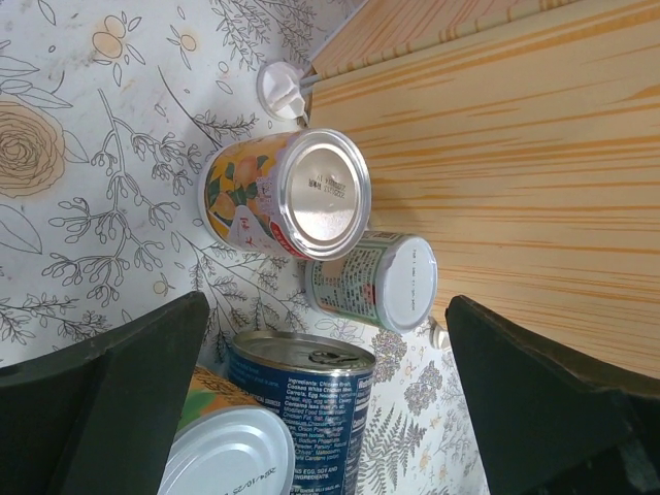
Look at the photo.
the can near (290, 193) vs the white cap near (278, 79) nearest fingers: The can.
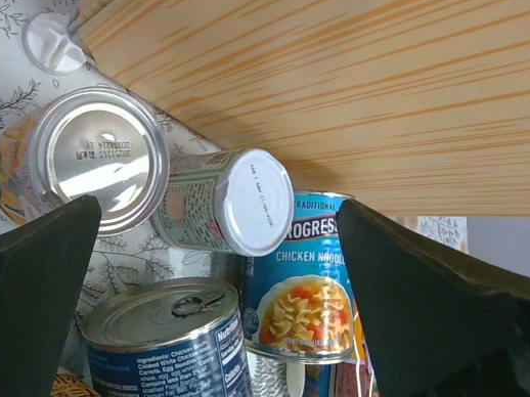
the tall can near (297, 294) vs the white cap near (254, 203) nearest fingers: The white cap.
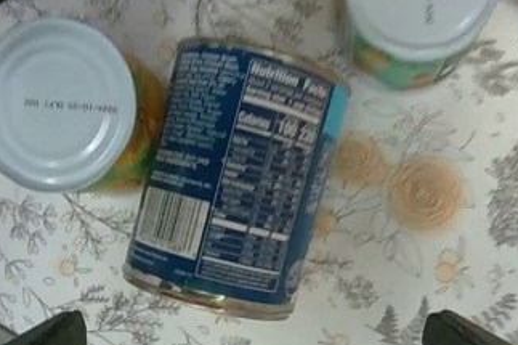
the white cap near (55, 89) vs the can near (238, 180) nearest fingers: The can.
